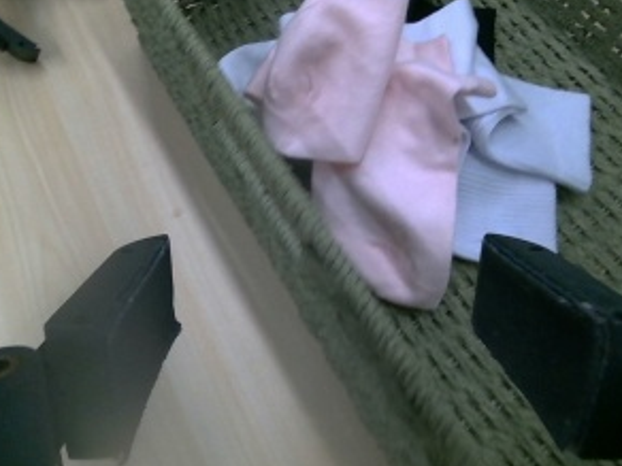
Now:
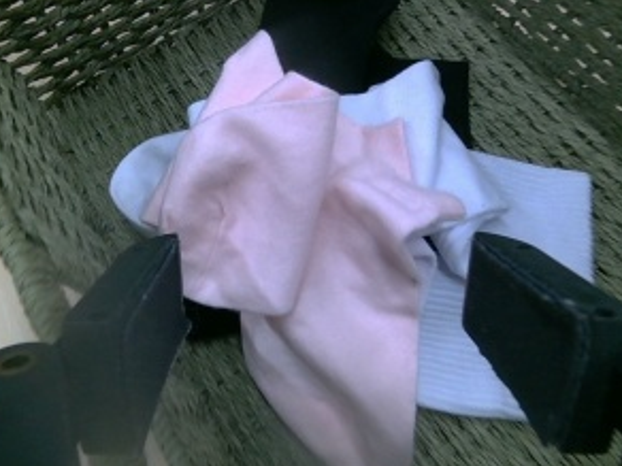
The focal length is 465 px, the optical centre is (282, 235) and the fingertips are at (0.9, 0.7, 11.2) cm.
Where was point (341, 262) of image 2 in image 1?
[398, 131]
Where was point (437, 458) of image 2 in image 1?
[465, 296]
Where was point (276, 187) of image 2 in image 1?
[357, 61]
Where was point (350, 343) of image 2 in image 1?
[404, 190]
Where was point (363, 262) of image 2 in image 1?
[416, 129]
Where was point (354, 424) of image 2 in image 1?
[403, 255]
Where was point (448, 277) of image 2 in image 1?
[477, 159]
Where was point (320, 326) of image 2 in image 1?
[381, 177]
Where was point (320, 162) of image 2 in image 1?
[392, 43]
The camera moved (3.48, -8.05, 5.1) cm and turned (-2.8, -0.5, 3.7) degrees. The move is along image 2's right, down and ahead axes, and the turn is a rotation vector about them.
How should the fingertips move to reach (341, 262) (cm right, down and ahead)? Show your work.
In image 1: (398, 131)
Lens distortion: small
Corrected for the turn = (398, 131) rotated by (2.8, 0.5, -3.7) degrees = (396, 99)
Parallax in y = 99 − 262 = -163 px
Pixels from centre = 99 − 235 = -136 px
Depth = (focal length × move down − pixels from centre × move ahead) ÷ parallax = (465 × (-8.05) − (-136) × 5.1) ÷ (-163) = (-3743.25 − (-693.6)) ÷ (-163) = -3049.65 ÷ (-163) = 18.7 cm
Right of the camera = (x − centre x) × depth ÷ focal length = (341 − 282) × 18.7 ÷ 465 = 2.4 cm
Down from the camera = (y − centre y) × depth ÷ focal length = (262 − 235) × 18.7 ÷ 465 = 1.1 cm
Offset = (right, down, depth) − fingertips = (2.4, 1.1, 18.7) − (0.9, 0.7, 11.2) = (1.5, 0.4, 7.5) cm
Between the fingers? no
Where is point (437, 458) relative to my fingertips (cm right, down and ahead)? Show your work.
In image 1: (465, 296)
Lens distortion: small
Corrected for the turn = (465, 296) rotated by (2.8, 0.5, -3.7) degrees = (472, 261)
Parallax in y = 261 − 458 = -197 px
Pixels from centre = 261 − 235 = 26 px
Depth = (focal length × move down − pixels from centre × move ahead) ÷ parallax = (465 × (-8.05) − 26 × 5.1) ÷ (-197) = (-3743.25 − 132.6) ÷ (-197) = -3875.85 ÷ (-197) = 19.7 cm
Right of the camera = (x − centre x) × depth ÷ focal length = (437 − 282) × 19.7 ÷ 465 = 6.6 cm
Down from the camera = (y − centre y) × depth ÷ focal length = (458 − 235) × 19.7 ÷ 465 = 9.4 cm
Offset = (right, down, depth) − fingertips = (6.6, 9.4, 19.7) − (0.9, 0.7, 11.2) = (5.7, 8.7, 8.5) cm
Between the fingers? no
